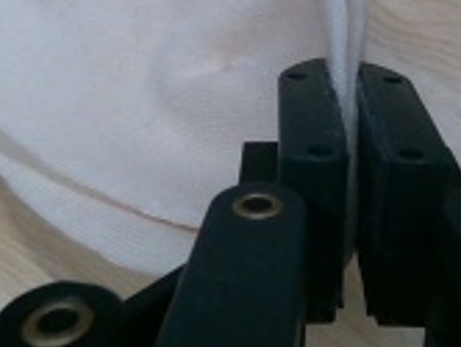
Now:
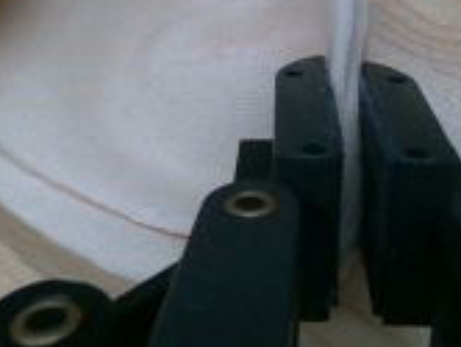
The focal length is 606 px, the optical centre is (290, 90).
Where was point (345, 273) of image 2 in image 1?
on the gripper
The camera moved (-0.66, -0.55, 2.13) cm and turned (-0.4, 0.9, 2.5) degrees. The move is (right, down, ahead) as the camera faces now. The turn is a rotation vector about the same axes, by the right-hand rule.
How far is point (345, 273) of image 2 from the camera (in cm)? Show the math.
Match in image 1: it moves with the camera, so can't triangulate
Depth: about 8.9 cm
